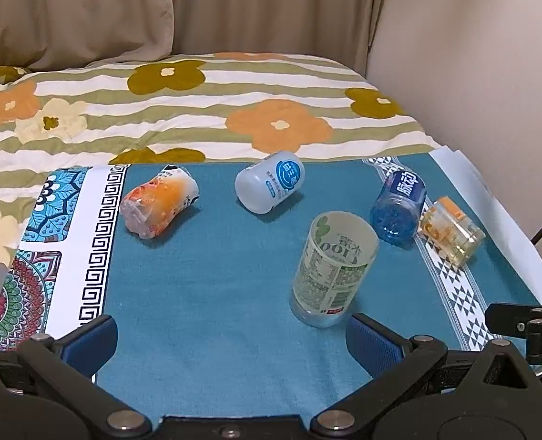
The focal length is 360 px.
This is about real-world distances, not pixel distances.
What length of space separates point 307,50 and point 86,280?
1.432 meters

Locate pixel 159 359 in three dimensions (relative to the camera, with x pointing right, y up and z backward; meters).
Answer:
(-0.099, -0.127, -0.295)

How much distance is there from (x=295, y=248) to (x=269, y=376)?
15.7 cm

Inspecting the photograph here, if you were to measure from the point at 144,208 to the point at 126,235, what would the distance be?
0.058m

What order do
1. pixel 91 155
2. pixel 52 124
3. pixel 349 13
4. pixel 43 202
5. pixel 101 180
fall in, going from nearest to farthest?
pixel 43 202
pixel 101 180
pixel 91 155
pixel 52 124
pixel 349 13

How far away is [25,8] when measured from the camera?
97.4 centimetres

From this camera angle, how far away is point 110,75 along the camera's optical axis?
40.83 inches

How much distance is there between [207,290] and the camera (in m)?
0.355

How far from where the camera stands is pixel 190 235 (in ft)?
1.322

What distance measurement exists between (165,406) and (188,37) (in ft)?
4.591

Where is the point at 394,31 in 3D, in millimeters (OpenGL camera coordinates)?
(502, 739, -1200)

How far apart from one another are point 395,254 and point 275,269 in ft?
0.507

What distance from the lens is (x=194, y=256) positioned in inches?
15.05

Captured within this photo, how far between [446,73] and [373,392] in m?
1.210

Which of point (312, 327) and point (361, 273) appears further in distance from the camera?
point (312, 327)

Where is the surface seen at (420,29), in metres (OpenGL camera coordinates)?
(0.550, 0.677, -1.062)

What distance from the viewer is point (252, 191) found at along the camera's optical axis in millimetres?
410

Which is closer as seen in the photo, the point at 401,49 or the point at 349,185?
the point at 349,185

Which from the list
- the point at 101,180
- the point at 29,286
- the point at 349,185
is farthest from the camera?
the point at 349,185

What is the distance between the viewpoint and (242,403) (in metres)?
0.277

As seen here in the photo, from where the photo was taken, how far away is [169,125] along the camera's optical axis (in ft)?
2.896

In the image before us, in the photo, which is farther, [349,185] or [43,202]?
[349,185]

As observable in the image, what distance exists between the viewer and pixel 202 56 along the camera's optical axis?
122.5 centimetres
